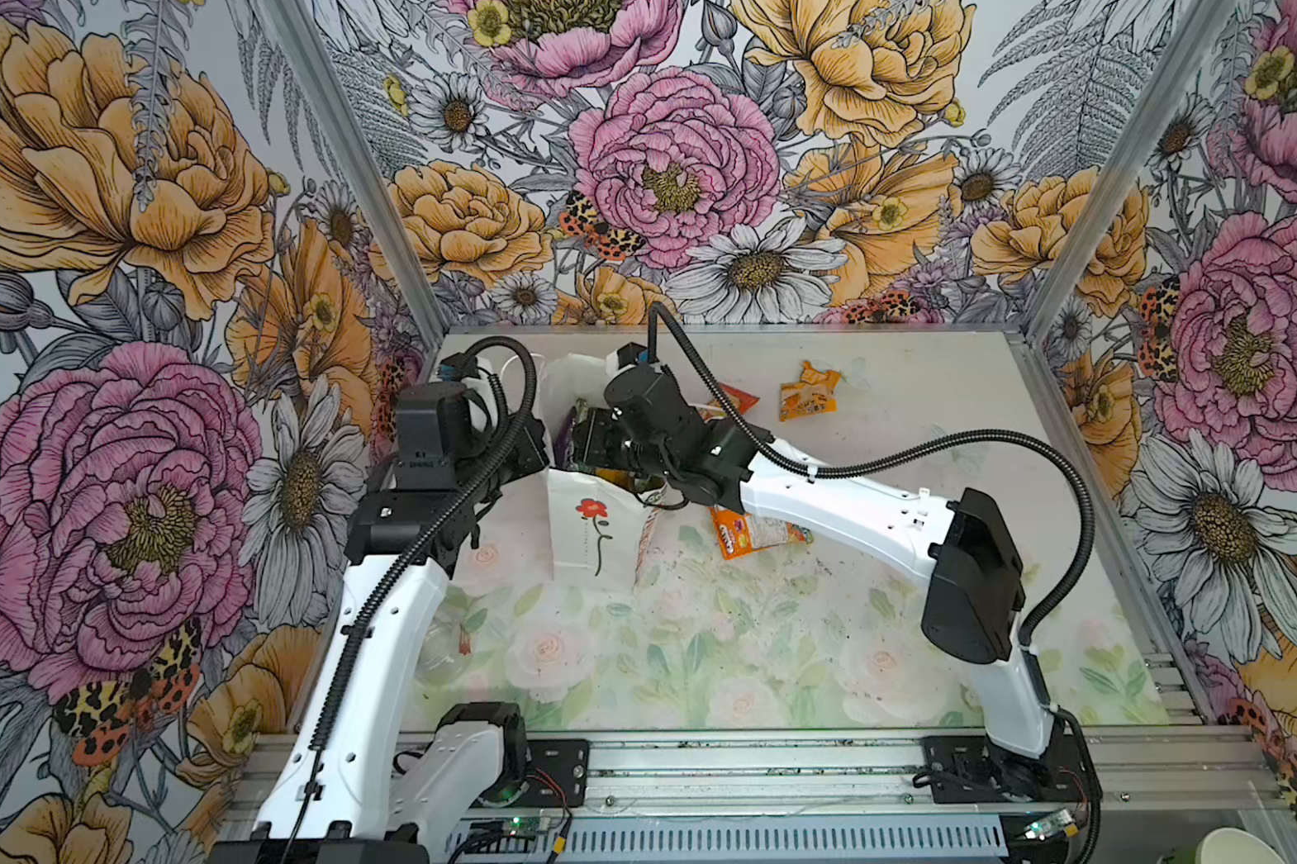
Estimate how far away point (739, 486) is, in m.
0.571
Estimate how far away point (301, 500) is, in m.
0.859
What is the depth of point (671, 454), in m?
0.602
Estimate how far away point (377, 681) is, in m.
0.423
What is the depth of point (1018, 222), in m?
1.102
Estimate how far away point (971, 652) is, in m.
0.525
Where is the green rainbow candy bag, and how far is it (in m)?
(597, 450), 0.695 m
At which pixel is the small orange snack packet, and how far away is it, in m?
(814, 395), 1.094 m
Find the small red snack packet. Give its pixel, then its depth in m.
(740, 402), 1.082 m
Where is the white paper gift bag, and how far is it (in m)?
(592, 530), 0.789 m
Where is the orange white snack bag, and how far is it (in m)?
(737, 532), 0.917 m
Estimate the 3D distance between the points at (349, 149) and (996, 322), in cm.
119.9
